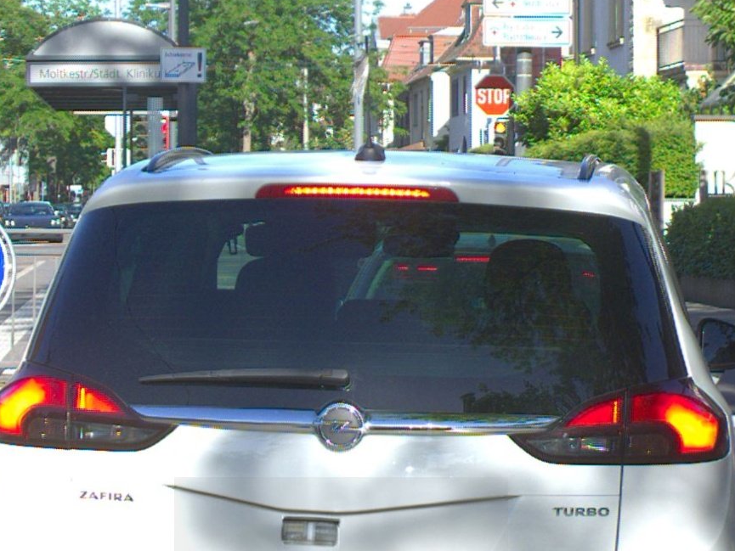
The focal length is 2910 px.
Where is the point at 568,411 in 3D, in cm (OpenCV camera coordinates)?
(42, 29, 615)

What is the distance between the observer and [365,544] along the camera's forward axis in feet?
21.0

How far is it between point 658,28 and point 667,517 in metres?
61.5

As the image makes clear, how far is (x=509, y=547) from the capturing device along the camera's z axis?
6.26 metres

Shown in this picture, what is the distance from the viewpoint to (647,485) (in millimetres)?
6249

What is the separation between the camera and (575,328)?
6357 millimetres

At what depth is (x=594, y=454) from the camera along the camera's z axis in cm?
630

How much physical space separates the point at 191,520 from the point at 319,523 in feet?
0.95

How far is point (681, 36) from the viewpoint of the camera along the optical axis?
6690cm

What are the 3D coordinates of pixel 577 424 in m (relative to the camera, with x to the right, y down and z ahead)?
(0.46, 0.32, 6.42)

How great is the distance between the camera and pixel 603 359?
249 inches

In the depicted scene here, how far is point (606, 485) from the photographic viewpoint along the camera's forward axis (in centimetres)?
624

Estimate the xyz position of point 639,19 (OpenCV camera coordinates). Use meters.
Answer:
(6.56, -6.14, 70.27)

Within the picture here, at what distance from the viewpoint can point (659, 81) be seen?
59608 millimetres
